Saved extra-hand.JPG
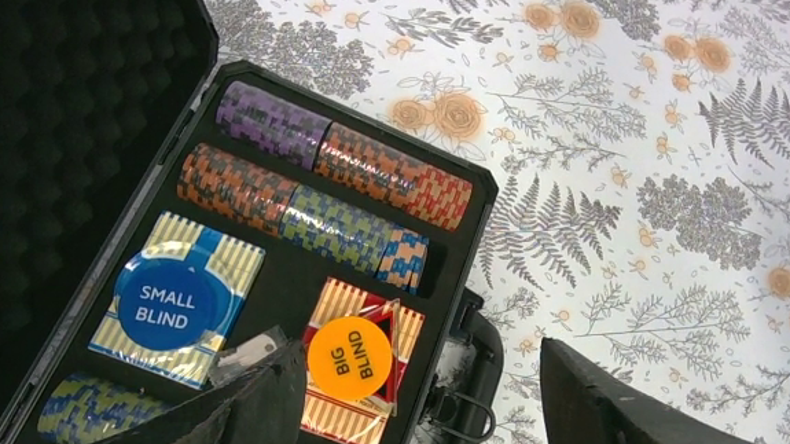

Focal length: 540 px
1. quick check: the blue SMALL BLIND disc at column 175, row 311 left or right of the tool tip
Left
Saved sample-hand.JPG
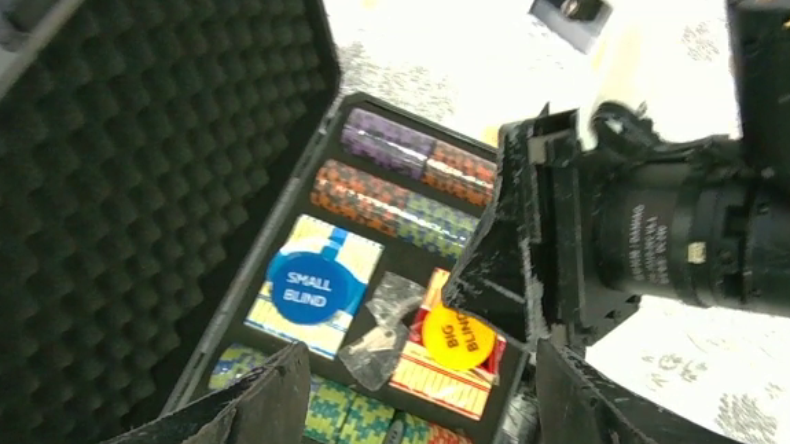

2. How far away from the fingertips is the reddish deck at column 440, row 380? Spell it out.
Two hundred twenty-three millimetres
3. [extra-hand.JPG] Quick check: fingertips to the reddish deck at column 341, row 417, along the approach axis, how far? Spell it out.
Sixty-six millimetres
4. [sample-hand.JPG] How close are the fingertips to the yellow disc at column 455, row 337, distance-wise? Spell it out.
Two hundred sixteen millimetres
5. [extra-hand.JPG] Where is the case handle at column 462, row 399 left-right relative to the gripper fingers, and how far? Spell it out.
Twenty-six millimetres to the right
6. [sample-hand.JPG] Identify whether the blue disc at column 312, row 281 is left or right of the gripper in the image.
Left
